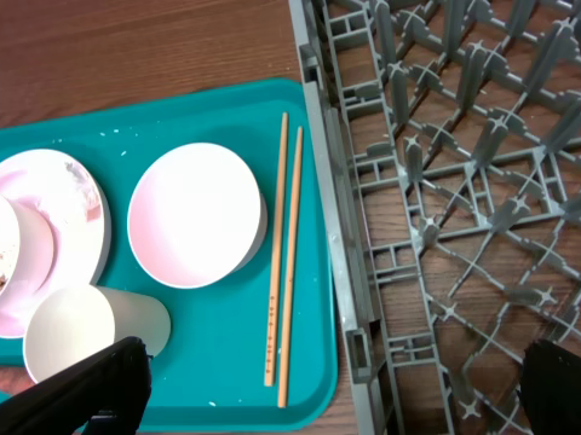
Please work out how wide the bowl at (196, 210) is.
117 millimetres.

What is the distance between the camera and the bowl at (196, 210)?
359 millimetres.

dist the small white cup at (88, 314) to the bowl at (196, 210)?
120 millimetres.

